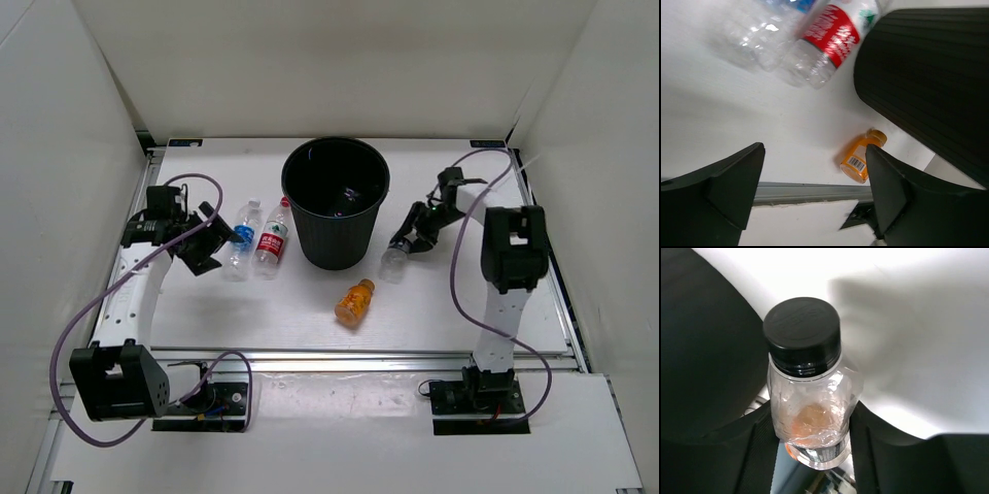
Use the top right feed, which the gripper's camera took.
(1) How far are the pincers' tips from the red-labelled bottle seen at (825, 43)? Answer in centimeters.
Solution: 13.8cm
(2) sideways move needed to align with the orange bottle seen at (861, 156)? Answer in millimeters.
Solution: 86mm to the right
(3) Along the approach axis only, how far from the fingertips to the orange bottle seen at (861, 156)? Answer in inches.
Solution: 5.1in
